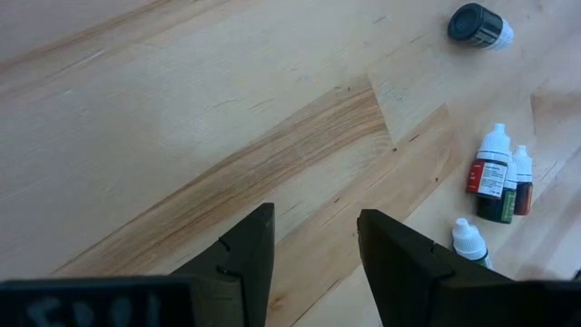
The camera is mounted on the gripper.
Depth estimate for the white cap near x=468, y=241, please. Answer: Depth: 17.8 cm.
How far off are the gripper fingertips from the red-labelled bottle near x=487, y=175? Answer: The fingertips are 13.1 cm from the red-labelled bottle near x=487, y=175.
To aim the TCP right at the white cap near x=468, y=241, is that up or down in the image? Answer: Move the hand down.
